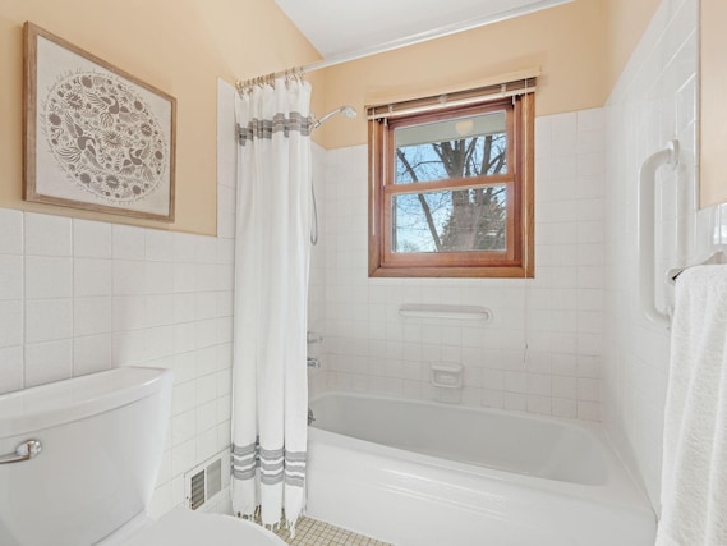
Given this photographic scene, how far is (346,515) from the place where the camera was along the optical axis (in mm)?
1419

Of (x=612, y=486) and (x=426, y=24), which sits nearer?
(x=612, y=486)

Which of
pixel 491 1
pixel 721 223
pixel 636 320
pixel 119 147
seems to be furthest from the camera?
pixel 491 1

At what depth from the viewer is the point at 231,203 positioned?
152 cm

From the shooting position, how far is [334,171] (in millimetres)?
2348

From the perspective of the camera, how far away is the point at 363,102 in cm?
227

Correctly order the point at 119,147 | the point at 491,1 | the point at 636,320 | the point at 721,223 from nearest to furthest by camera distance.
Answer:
the point at 721,223 → the point at 119,147 → the point at 636,320 → the point at 491,1

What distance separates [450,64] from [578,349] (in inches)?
68.8

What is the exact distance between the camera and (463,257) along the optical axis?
211cm

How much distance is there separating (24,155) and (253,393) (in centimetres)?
111

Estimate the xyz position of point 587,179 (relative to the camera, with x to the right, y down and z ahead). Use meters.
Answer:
(1.14, -0.48, 1.84)

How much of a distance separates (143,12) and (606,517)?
224 cm

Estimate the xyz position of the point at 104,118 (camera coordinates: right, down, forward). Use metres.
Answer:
(-0.78, -0.47, 1.01)

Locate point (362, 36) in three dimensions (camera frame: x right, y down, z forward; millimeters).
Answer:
(-14, -1433, 2106)

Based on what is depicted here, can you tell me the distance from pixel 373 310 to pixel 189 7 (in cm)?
174

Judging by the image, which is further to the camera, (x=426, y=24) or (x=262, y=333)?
(x=426, y=24)

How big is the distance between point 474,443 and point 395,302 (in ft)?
2.97

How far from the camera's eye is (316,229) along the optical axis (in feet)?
7.03

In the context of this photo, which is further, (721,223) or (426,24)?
(426,24)

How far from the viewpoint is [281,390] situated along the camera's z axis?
57.2 inches

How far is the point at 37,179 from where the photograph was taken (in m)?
0.85

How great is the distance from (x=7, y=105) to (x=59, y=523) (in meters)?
0.99

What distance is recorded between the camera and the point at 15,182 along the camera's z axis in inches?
32.3
